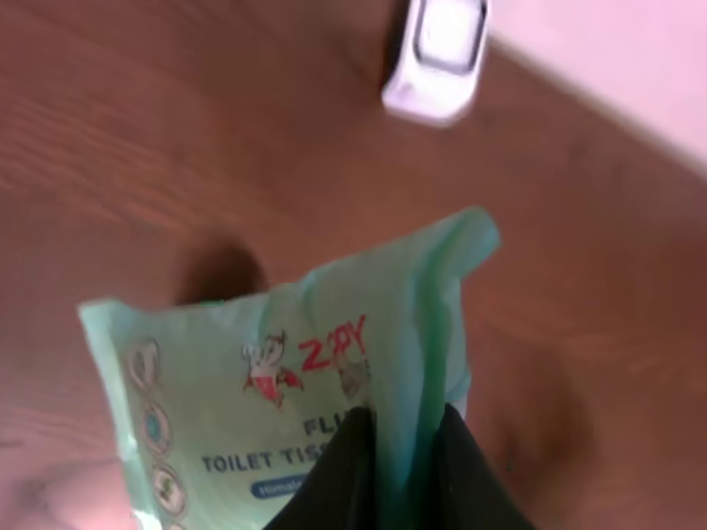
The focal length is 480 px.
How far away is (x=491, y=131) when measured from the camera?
0.556 m

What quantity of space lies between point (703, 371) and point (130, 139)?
30.86 inches

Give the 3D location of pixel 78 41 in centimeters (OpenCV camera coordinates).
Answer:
(-22.8, -18.6, 41.6)

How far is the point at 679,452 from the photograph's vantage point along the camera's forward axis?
625mm

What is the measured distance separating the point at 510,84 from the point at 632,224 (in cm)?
26.0

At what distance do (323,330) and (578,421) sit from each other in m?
0.565

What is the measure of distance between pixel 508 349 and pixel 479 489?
50.9cm

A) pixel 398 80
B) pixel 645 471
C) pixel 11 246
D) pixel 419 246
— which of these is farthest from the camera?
pixel 645 471

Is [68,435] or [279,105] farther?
[279,105]

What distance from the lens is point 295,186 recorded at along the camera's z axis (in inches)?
18.45

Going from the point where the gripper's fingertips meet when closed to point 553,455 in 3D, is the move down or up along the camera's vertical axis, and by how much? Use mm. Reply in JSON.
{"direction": "down", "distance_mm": 193}

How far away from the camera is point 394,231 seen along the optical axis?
0.500 meters

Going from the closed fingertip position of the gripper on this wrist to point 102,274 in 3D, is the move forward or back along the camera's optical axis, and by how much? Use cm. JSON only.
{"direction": "forward", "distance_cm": 31.2}

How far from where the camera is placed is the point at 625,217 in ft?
2.044

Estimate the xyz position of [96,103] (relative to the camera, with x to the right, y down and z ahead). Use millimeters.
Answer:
(-214, -135, 416)

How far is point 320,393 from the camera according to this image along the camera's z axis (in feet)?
0.363

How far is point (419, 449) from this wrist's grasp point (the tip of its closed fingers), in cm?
1.4

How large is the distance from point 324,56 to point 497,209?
25.3 cm

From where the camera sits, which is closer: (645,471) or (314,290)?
(314,290)

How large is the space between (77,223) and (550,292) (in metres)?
0.495

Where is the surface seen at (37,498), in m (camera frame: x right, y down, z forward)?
(-0.238, 0.177, 0.379)

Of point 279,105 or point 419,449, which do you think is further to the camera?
point 279,105

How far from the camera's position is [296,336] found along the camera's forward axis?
0.377ft

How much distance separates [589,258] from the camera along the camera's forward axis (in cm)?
59.4

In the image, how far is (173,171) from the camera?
43.2 cm

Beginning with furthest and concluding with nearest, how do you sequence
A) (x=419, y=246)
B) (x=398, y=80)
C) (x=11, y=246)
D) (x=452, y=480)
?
(x=398, y=80) → (x=11, y=246) → (x=419, y=246) → (x=452, y=480)

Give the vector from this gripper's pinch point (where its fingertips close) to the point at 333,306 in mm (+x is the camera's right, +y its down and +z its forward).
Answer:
(-11, -24, 14)
